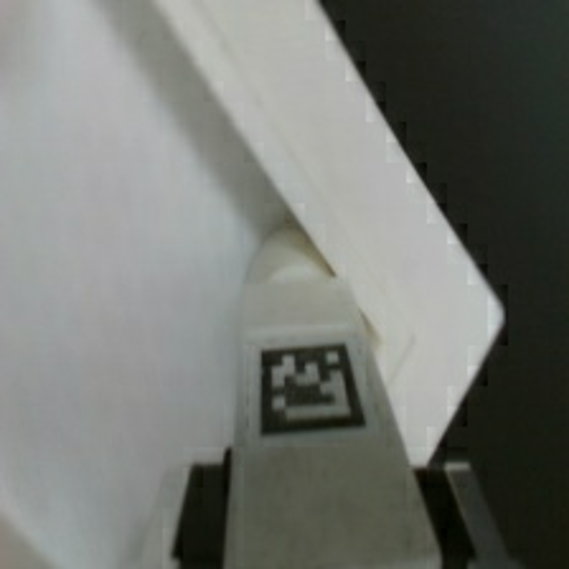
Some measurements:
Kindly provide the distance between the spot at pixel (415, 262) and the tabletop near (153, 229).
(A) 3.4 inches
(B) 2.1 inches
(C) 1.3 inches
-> A
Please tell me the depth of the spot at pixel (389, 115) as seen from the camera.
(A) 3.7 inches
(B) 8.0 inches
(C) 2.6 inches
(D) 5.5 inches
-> D
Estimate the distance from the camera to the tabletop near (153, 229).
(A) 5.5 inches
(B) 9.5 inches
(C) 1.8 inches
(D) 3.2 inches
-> A
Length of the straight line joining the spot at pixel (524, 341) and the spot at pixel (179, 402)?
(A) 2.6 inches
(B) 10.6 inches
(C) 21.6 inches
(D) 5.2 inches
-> D
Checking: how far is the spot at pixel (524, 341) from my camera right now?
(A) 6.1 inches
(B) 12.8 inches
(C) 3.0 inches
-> A
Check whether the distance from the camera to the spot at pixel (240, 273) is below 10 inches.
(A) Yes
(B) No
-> A
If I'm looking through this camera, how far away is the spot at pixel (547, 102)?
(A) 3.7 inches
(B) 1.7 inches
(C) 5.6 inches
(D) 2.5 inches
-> C
